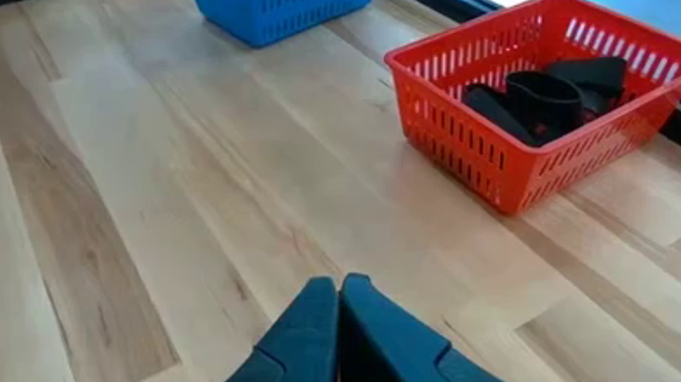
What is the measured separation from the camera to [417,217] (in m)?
0.310

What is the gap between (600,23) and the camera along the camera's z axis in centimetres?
37.1

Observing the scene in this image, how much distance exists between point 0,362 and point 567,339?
9.91 inches

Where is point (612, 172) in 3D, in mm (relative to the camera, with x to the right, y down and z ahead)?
(156, -10, 342)

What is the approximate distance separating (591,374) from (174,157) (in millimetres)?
252

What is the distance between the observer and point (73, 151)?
34.8cm

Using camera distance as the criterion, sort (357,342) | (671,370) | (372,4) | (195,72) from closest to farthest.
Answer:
(357,342), (671,370), (195,72), (372,4)

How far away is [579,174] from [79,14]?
43.7 cm

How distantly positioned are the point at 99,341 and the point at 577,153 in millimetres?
249

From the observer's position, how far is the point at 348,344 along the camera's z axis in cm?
8.4

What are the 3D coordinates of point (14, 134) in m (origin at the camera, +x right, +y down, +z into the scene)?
(-0.220, -0.038, 0.361)

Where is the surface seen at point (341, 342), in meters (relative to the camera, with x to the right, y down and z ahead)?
(0.000, 0.022, 0.083)

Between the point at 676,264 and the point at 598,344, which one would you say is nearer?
the point at 598,344

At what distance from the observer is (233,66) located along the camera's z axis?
0.429 m

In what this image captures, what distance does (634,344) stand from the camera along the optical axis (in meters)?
0.256

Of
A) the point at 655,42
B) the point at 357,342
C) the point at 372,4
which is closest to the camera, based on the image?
the point at 357,342

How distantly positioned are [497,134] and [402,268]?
0.260ft

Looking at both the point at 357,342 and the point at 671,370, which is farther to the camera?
the point at 671,370

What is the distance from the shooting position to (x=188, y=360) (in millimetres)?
240

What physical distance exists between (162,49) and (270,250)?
0.243 meters

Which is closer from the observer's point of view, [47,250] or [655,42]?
[47,250]

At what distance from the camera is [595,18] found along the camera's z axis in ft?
1.223

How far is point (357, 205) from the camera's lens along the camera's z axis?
31.7cm
